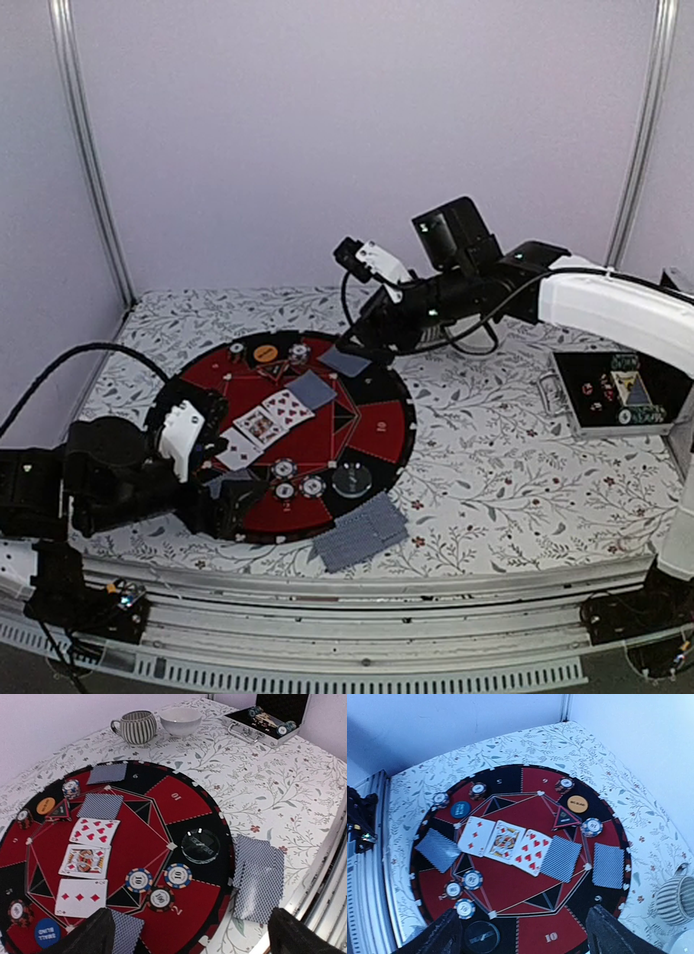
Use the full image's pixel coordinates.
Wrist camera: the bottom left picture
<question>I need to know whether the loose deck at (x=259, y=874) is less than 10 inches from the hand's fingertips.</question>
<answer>Yes.</answer>
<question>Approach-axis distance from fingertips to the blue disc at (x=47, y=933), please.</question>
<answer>5.8 centimetres.</answer>
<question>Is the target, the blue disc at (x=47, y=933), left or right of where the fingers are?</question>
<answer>Left.</answer>
